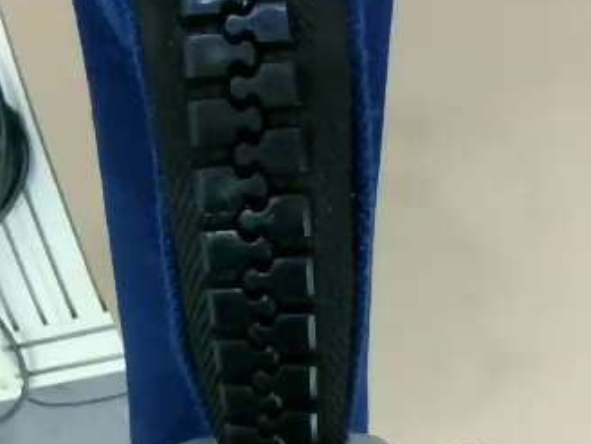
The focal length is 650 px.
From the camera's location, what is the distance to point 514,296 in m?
0.398

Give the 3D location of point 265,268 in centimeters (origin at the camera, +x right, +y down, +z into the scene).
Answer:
(-0.3, 0.5, 7.6)

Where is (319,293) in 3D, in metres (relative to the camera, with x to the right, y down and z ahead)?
(0.003, 0.008, 0.077)

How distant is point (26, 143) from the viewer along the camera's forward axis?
0.485 m

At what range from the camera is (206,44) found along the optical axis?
0.068 metres

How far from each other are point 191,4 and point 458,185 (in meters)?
0.323

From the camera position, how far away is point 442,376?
1.364 feet

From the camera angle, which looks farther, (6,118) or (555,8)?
(6,118)

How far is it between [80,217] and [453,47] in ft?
0.774

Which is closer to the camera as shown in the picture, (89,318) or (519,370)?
(519,370)

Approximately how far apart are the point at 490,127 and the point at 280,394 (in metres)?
0.310

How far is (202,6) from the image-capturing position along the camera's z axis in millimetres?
67

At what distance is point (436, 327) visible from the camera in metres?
0.403

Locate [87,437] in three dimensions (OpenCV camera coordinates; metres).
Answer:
(-0.521, 0.546, 1.535)

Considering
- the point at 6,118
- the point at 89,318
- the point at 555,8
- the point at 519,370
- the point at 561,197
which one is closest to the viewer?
the point at 555,8

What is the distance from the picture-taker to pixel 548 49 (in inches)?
13.61

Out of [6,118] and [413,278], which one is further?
[6,118]

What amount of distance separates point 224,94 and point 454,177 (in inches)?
12.49

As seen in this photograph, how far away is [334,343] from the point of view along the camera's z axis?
0.081 meters

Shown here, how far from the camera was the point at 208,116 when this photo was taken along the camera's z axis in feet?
0.230

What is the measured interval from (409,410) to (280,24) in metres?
0.394

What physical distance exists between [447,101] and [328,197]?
0.982 feet

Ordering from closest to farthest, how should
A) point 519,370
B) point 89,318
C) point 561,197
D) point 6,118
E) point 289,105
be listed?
point 289,105 < point 561,197 < point 519,370 < point 6,118 < point 89,318
